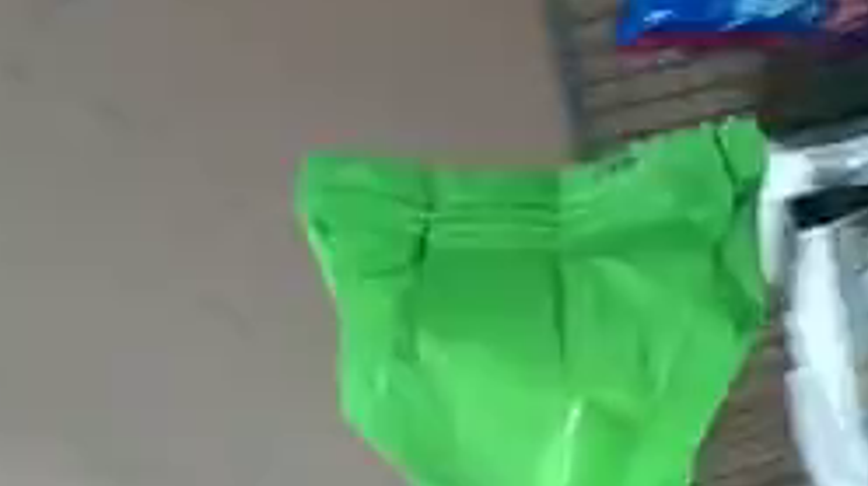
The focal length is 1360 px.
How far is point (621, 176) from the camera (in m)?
0.171
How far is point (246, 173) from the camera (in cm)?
53.8
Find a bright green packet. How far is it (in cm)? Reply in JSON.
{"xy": [551, 323], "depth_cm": 15.8}
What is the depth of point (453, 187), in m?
0.171
